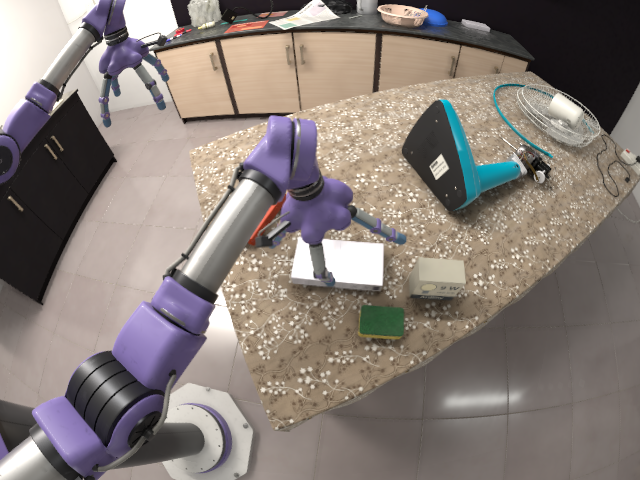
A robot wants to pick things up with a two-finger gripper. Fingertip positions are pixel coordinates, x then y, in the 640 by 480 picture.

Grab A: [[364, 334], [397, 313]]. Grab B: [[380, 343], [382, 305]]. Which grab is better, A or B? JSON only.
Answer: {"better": "B", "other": "too_narrow"}

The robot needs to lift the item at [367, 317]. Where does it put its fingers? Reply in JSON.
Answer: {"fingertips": [[362, 342], [365, 304]]}

